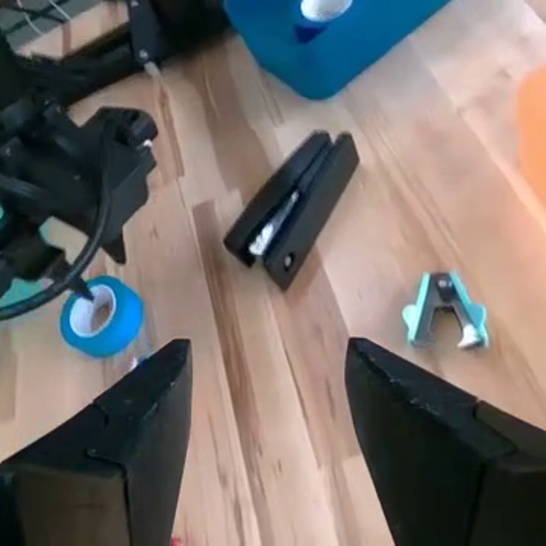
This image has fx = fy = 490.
what depth is the teal remover at column 445, row 311 at
11.8 in or so.
Give me the in-plane correction for aiming the gripper at the teal bin at column 342, row 34.
Go 3.0 in right and 3.8 in up.
does the tool need to go right to center on the stapler at column 291, row 203
True or false?
True.
In this wrist-cam shot, is the teal remover at column 445, row 311 right of the fingers? True or false?
True.
